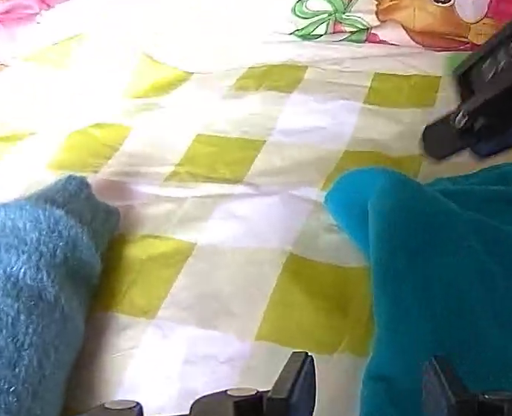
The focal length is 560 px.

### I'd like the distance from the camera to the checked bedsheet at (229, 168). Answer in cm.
36.5 cm

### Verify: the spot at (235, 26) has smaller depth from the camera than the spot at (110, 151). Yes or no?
no

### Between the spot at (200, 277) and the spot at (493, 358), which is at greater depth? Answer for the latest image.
the spot at (200, 277)

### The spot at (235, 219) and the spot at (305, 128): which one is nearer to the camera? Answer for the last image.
the spot at (235, 219)

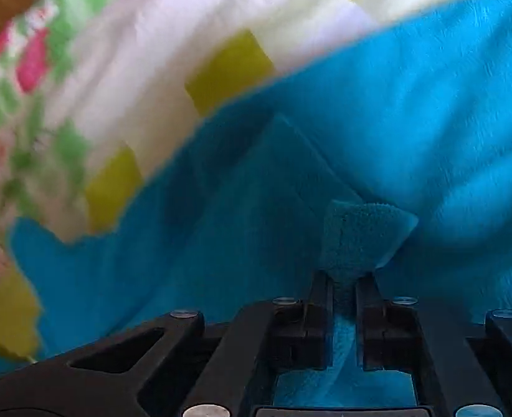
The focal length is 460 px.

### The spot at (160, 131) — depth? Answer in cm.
28.6 cm

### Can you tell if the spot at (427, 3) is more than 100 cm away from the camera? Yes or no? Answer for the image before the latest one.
no

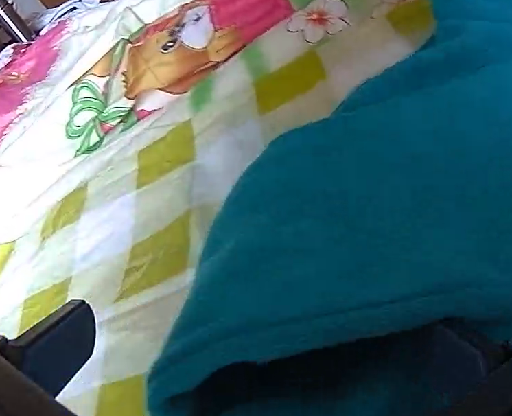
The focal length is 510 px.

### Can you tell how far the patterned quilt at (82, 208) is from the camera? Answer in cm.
39.8 cm

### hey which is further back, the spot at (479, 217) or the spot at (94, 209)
the spot at (94, 209)

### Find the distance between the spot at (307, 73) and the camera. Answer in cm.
34.1 cm

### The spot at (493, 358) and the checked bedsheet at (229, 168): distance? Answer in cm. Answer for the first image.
21.7 cm

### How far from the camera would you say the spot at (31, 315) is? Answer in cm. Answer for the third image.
33.8 cm

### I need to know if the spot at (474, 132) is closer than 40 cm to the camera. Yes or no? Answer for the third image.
yes

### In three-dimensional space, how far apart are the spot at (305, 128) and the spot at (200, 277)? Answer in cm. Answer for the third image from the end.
15.0 cm

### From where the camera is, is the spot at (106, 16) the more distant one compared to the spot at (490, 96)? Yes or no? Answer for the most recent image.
yes

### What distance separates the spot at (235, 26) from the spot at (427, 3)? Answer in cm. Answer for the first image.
18.2 cm

